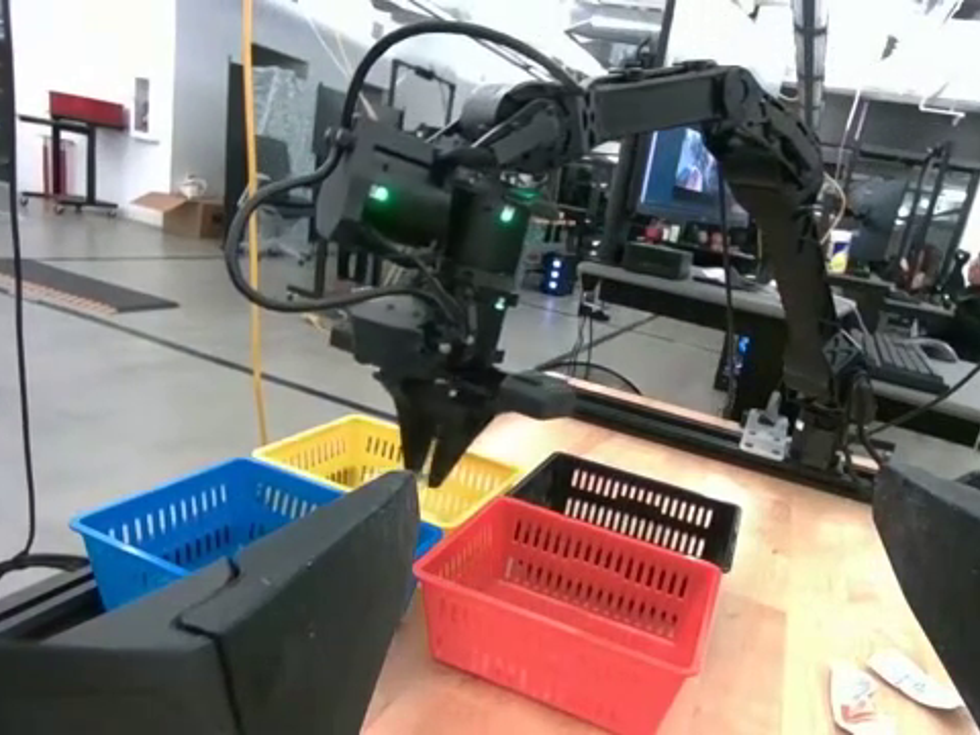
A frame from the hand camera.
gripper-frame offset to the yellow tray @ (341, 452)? left: 0.196 m; down: 0.176 m; forward: 0.362 m
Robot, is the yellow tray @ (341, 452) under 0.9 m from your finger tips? yes
